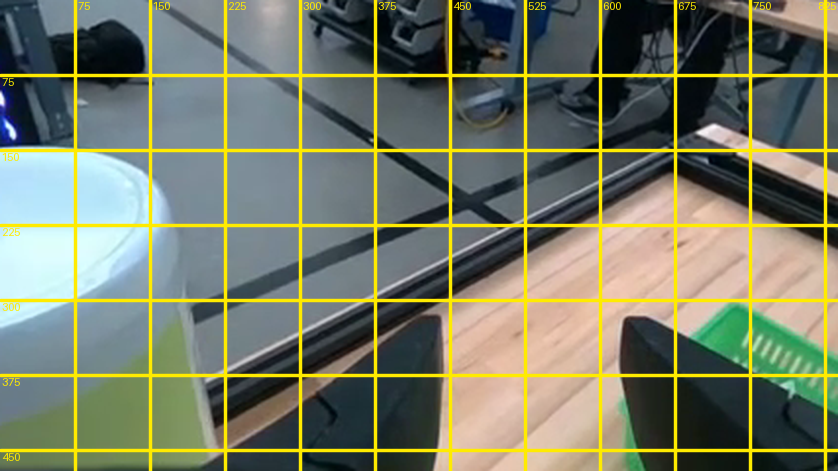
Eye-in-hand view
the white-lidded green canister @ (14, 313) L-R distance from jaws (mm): 128 to the left
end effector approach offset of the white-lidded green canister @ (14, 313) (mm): 46
